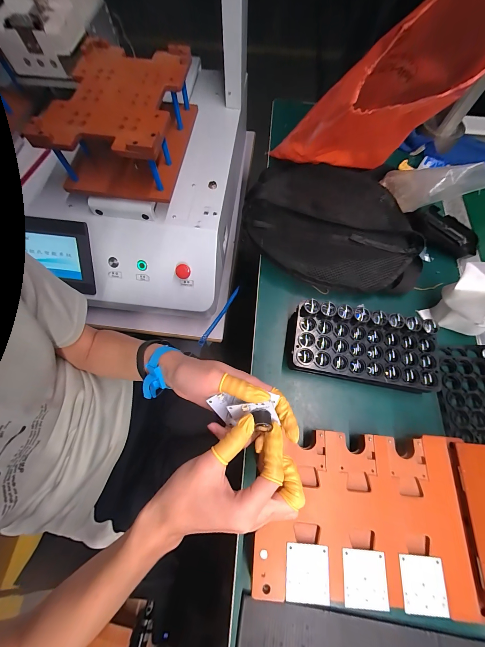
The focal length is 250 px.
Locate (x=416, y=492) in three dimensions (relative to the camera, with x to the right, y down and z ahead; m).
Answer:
(0.202, 0.196, 0.294)

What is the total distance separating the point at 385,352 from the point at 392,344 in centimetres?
1.7

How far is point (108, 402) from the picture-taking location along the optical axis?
0.447 m

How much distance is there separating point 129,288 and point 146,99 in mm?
328

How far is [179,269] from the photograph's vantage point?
497 mm

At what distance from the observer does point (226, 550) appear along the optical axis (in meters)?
0.668

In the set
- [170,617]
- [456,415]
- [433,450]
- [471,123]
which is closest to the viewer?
[433,450]

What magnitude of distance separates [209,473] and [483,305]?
39.6 cm

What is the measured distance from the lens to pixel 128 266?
0.520 meters

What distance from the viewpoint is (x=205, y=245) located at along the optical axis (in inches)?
19.27

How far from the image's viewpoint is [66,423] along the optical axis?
0.388m

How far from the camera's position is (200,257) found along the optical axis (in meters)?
0.499

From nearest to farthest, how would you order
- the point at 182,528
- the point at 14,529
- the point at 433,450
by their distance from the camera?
the point at 182,528 → the point at 433,450 → the point at 14,529

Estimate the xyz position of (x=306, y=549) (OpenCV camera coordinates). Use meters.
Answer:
(0.068, 0.242, 0.271)

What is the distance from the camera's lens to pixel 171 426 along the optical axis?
19.15 inches

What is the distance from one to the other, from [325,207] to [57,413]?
52.0cm

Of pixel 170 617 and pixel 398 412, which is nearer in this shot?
pixel 398 412

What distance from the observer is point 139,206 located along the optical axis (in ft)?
1.534

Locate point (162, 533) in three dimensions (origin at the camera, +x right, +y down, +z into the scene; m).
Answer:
(-0.073, 0.193, 0.232)

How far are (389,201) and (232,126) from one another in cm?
45.4

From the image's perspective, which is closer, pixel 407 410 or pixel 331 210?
pixel 407 410

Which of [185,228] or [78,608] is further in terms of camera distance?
[185,228]

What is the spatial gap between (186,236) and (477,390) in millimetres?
527
